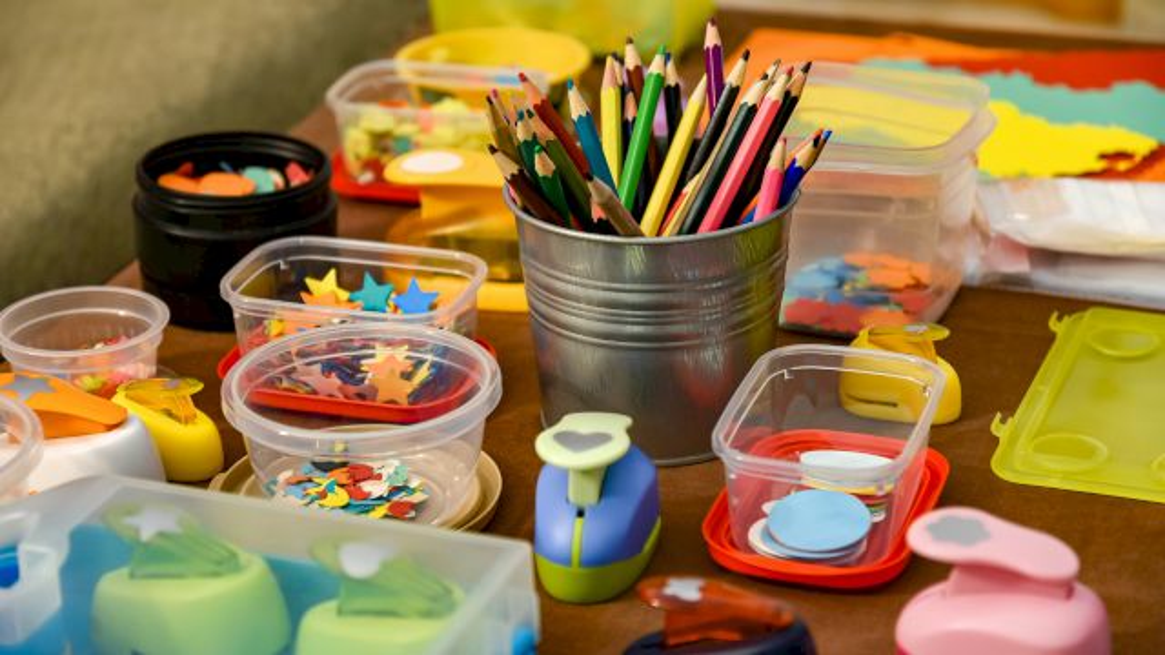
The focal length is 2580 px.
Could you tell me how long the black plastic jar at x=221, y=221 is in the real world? Roughly 10.3 cm.
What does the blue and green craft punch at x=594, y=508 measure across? Roughly 4.8 cm.
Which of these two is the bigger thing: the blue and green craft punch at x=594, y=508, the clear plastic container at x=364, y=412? The clear plastic container.
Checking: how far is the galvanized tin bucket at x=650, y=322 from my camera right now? Roughly 107.3 cm.
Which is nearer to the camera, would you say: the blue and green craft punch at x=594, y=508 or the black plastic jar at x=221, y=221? The blue and green craft punch.
